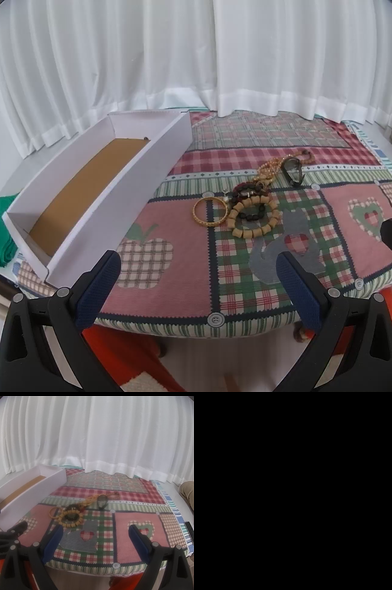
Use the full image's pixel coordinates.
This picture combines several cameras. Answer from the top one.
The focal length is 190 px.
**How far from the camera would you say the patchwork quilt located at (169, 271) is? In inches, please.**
approx. 10.4in

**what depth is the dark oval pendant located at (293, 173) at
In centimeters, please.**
approx. 38.6cm

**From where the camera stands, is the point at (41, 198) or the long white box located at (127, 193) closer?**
the long white box located at (127, 193)

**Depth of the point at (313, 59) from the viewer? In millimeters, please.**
approx. 422mm

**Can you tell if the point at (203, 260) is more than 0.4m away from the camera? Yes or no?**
no

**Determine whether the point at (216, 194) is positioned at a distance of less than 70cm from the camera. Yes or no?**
yes

